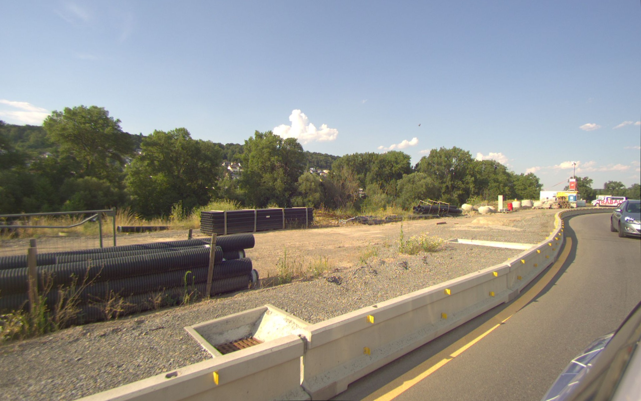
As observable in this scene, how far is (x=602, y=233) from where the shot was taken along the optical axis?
13497 mm

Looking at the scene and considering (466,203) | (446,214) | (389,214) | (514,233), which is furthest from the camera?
(466,203)

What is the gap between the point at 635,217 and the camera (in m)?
12.5

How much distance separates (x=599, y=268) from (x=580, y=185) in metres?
75.2

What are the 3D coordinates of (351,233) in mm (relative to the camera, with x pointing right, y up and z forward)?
(1636, -1634, 15245)

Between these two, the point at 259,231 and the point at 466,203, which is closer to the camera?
the point at 259,231

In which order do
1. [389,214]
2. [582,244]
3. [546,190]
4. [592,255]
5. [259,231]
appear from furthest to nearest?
[546,190] > [389,214] > [259,231] > [582,244] > [592,255]

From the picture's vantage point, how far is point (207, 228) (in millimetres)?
14829

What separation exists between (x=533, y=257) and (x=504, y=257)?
1768mm

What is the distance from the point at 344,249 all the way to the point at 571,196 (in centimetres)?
6488

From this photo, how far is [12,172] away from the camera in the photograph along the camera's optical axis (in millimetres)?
79417

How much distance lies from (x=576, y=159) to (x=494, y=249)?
7334cm

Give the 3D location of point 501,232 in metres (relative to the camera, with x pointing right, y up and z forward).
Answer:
(7.85, -1.44, 14.02)

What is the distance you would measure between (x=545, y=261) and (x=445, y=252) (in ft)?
7.52

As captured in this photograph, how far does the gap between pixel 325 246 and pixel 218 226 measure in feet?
19.2

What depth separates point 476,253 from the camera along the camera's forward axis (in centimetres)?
897

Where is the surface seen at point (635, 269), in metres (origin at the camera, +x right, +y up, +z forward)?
(6.63, -1.46, 6.88)

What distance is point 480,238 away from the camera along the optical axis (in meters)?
11.5

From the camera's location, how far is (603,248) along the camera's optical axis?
9650mm

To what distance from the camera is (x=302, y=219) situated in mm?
17833

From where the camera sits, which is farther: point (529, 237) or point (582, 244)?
point (529, 237)

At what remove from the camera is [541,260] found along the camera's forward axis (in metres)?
6.76

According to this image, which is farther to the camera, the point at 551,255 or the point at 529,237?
the point at 529,237
